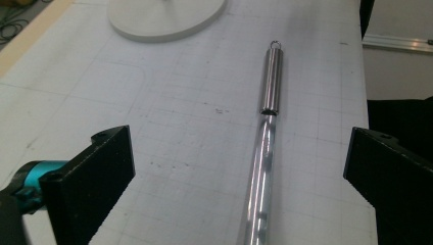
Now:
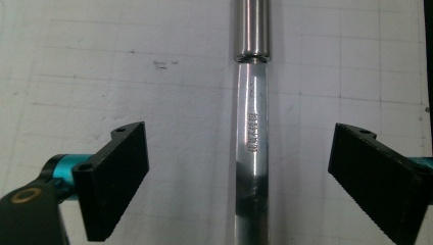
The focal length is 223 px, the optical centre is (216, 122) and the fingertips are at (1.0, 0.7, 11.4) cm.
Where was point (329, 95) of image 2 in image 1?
[311, 136]
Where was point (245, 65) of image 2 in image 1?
[265, 116]
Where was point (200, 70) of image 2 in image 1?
[240, 116]
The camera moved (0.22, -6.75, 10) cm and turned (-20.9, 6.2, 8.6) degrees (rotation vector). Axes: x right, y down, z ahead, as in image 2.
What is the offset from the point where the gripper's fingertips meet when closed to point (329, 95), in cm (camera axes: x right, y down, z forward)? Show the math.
In image 1: (311, 136)
Lens distortion: small
Without the rotation = (311, 136) rotated by (20.9, -6.2, -8.6) degrees = (283, 41)
Disparity in y = 41 - 95 = -54 px
Pixels from centre = 41 - 122 = -81 px
Depth = (focal length * move down - pixels from centre * move ahead) / disparity = (223 * (-6.75) - (-81) * 10) / (-54) = (-1505.25 - (-810)) / (-54) = -695.25 / (-54) = 12.9 cm
Right of the camera = (x - centre x) * depth / focal length = (329 - 216) * 12.9 / 223 = 6.5 cm
Down from the camera = (y - centre y) * depth / focal length = (95 - 122) * 12.9 / 223 = -1.6 cm
Offset = (right, down, depth) - fingertips = (6.5, -1.6, 12.9) - (1.0, 0.7, 11.4) = (5.5, -2.3, 1.5) cm
Would closing now pinch that exact spot? no
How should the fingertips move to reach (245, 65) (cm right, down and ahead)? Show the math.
In image 1: (265, 116)
Lens distortion: small
Without the rotation = (265, 116) rotated by (20.9, -6.2, -8.6) degrees = (235, 25)
Disparity in y = 25 - 65 = -40 px
Pixels from centre = 25 - 122 = -97 px
Depth = (focal length * move down - pixels from centre * move ahead) / disparity = (223 * (-6.75) - (-97) * 10) / (-40) = (-1505.25 - (-970)) / (-40) = -535.25 / (-40) = 13.4 cm
Right of the camera = (x - centre x) * depth / focal length = (245 - 216) * 13.4 / 223 = 1.7 cm
Down from the camera = (y - centre y) * depth / focal length = (65 - 122) * 13.4 / 223 = -3.4 cm
Offset = (right, down, depth) - fingertips = (1.7, -3.4, 13.4) - (1.0, 0.7, 11.4) = (0.7, -4.1, 2.0) cm
Would closing now pinch that exact spot? no
